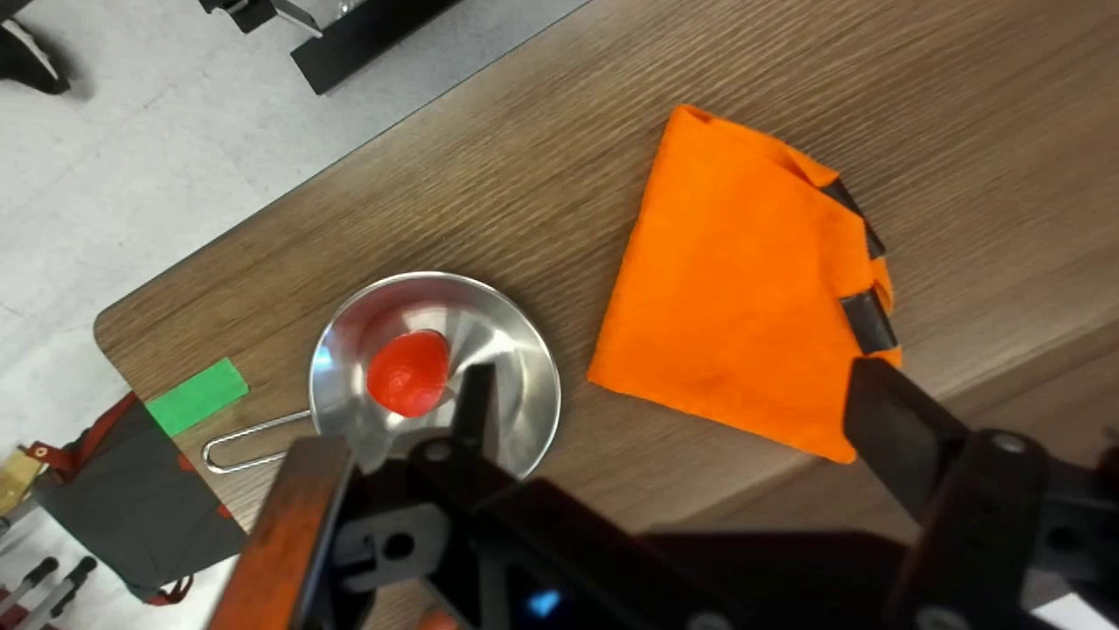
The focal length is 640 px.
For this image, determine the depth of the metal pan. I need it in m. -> 0.376m
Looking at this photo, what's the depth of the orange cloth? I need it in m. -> 0.360m
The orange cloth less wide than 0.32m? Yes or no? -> yes
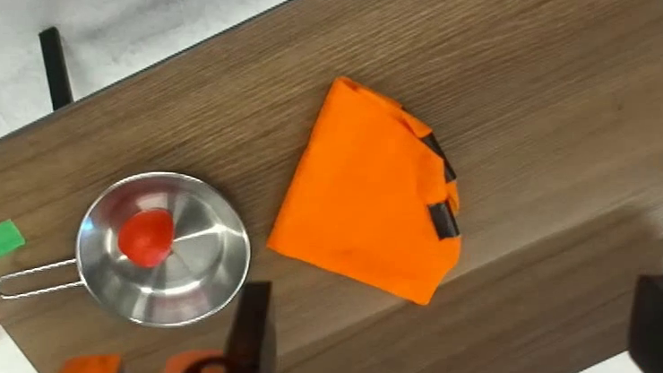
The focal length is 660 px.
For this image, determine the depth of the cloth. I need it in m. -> 0.564m
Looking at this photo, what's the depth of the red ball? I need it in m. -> 0.518m
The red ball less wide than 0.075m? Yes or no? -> yes
